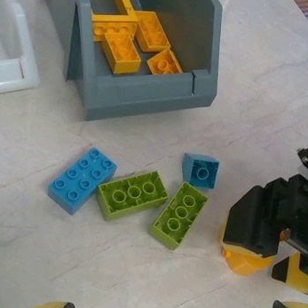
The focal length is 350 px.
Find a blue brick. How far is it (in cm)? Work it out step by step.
Position in the image: (82, 179)
Edges: (57, 203), (105, 156)
Size in pixels = √((105 − 57)² + (203 − 156)²) = 67 px
Actual size ≈ 6.6 cm
Distance from the camera = focal length × actual size / size in pixels = 350 × 6.6 / 67 = 34.5 cm
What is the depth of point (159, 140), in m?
0.403
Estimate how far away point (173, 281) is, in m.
0.334
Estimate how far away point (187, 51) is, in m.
0.415
